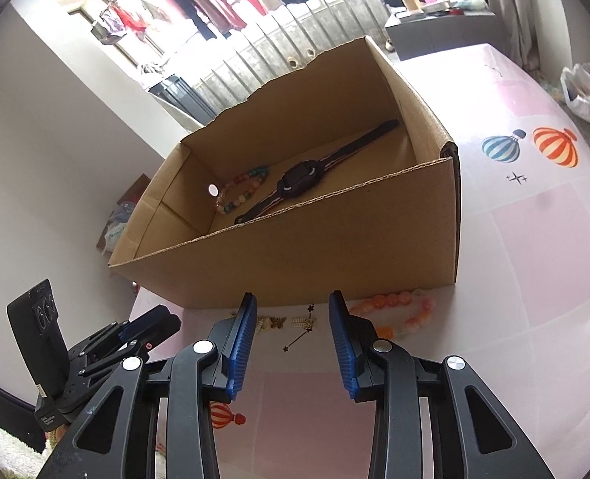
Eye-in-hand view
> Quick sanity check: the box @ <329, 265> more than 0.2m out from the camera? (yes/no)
no
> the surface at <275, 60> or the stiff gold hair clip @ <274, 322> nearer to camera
stiff gold hair clip @ <274, 322>
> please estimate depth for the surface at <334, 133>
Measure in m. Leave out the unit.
0.316
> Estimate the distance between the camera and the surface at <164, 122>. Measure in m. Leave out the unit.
1.014
